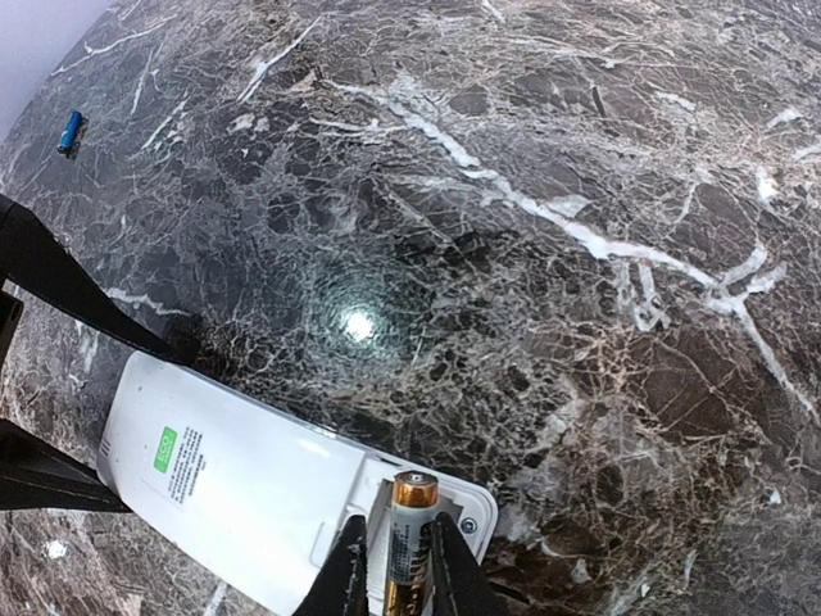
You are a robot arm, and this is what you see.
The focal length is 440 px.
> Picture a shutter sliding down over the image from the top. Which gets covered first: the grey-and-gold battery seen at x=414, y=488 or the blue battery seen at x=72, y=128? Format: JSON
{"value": "the blue battery"}
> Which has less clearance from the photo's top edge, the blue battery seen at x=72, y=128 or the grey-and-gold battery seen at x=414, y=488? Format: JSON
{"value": "the blue battery"}
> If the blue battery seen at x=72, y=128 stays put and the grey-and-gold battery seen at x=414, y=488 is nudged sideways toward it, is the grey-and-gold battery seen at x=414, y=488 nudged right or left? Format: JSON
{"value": "left"}
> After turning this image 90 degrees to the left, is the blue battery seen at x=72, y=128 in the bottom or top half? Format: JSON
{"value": "bottom"}
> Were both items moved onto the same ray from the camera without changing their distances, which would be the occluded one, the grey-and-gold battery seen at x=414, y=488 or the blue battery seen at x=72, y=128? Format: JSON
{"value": "the blue battery"}
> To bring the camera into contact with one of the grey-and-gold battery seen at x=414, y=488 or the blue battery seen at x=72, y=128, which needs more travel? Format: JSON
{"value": "the blue battery"}
